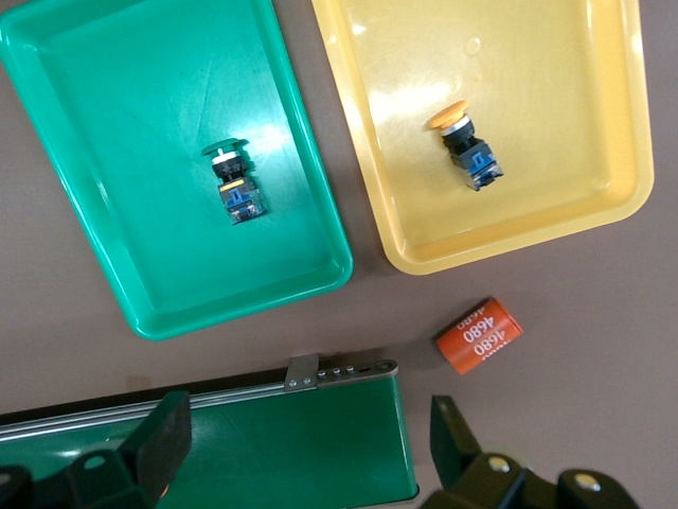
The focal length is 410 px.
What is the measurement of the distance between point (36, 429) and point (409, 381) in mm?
405

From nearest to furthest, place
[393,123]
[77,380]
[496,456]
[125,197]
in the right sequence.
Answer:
[496,456] < [393,123] < [125,197] < [77,380]

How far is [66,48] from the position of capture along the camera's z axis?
0.389 m

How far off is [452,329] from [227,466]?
0.916 feet

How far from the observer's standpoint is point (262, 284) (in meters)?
0.449

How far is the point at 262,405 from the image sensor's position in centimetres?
41.0

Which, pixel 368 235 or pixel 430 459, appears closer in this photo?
pixel 368 235

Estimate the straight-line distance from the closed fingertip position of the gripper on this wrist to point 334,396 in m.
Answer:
0.255

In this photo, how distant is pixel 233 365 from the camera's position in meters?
0.475

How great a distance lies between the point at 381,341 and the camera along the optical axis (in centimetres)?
46.5

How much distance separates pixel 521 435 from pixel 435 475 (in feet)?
0.384

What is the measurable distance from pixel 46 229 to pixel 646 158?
0.611 metres

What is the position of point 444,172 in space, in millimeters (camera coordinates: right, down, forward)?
(104, -84, 413)

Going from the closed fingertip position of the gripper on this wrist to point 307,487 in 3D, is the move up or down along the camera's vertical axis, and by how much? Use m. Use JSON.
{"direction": "down", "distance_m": 0.186}

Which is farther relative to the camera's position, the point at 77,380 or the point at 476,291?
the point at 77,380

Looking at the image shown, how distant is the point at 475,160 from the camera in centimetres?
37.5

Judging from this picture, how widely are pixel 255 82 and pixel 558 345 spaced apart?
1.410 ft

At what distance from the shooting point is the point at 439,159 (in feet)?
1.345

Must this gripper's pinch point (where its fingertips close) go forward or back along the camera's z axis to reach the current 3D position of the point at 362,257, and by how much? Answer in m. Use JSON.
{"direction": "forward", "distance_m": 0.275}

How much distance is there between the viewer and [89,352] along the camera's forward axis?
0.475m

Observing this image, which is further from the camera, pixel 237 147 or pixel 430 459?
pixel 430 459

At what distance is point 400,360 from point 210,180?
28.7 cm

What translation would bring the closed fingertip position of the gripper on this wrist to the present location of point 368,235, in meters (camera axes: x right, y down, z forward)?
(0.039, -0.081, 0.269)

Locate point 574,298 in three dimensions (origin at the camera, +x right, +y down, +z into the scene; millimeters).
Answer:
(255, 46, 446)

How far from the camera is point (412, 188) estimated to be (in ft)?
1.371

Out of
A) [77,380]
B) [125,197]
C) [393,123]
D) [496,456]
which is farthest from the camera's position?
[77,380]

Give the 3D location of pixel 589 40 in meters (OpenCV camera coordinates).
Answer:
(0.230, -0.199, 0.376)
